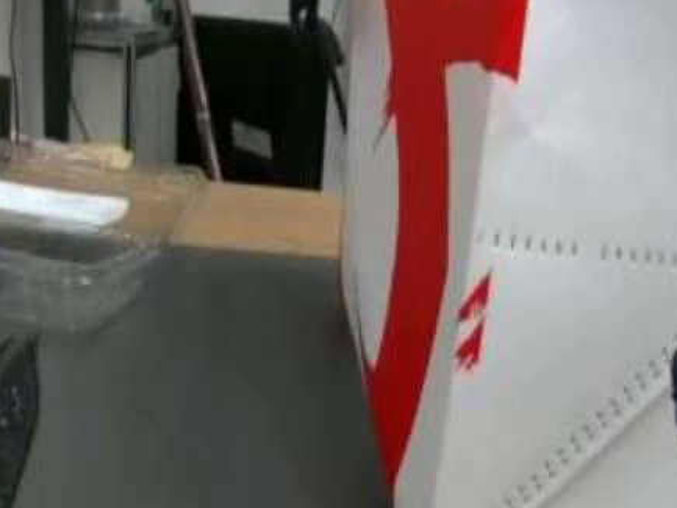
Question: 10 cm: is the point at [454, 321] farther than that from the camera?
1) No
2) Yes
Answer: 2)

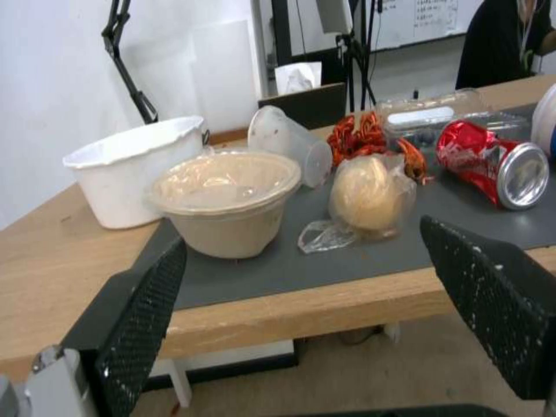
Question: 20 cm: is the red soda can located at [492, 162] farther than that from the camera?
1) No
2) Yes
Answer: 2)

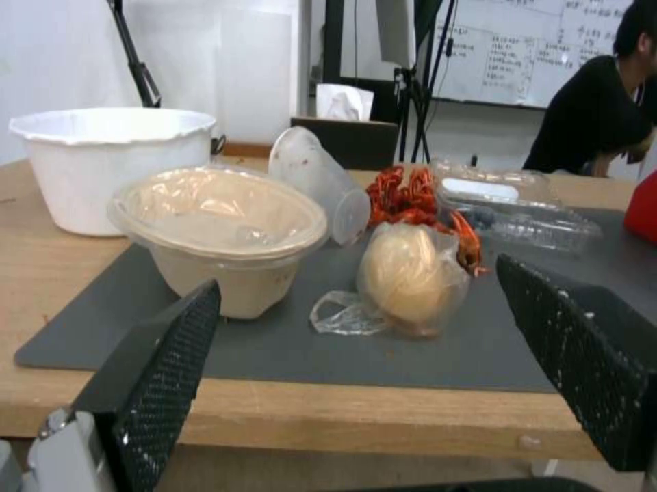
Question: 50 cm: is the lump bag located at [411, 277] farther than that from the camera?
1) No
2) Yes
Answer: 1)

